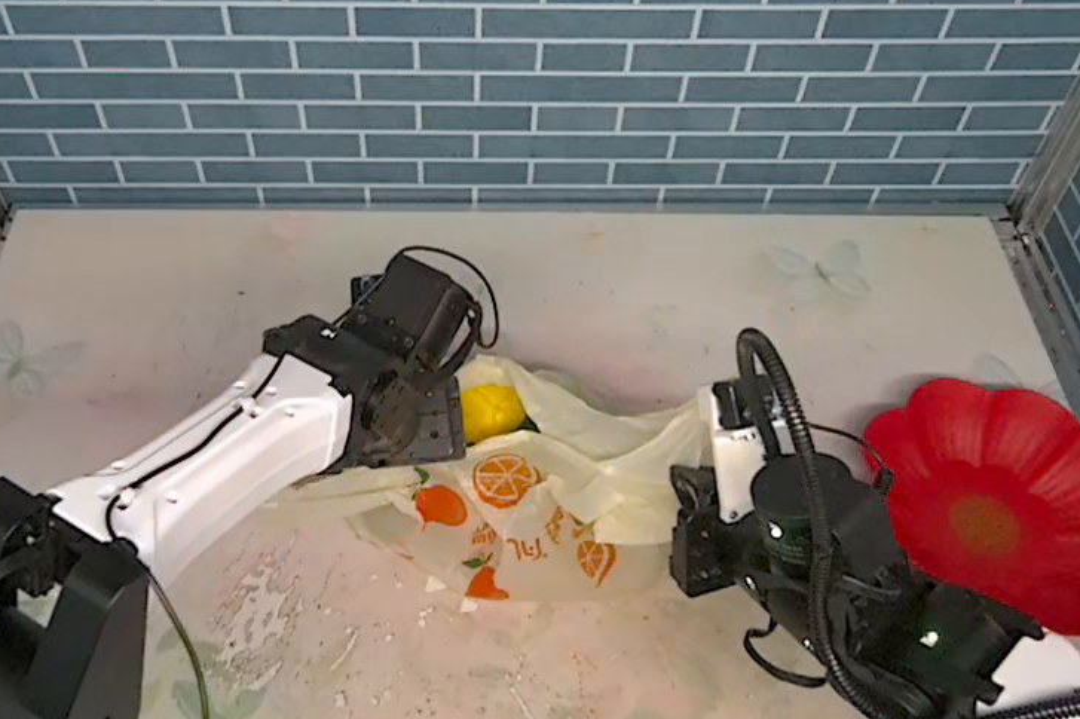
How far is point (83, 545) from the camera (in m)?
0.494
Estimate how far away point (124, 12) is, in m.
1.073
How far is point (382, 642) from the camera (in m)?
0.914
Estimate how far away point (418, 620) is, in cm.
92.7
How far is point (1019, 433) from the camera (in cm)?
102.3
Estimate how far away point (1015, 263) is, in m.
1.223
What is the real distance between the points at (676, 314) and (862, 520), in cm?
57.7
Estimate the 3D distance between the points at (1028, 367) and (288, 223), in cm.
79.7
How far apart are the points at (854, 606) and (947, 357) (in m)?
0.598
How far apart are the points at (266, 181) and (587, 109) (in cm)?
37.4
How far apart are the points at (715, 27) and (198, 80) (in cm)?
52.9
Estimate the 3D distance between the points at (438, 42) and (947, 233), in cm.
61.4
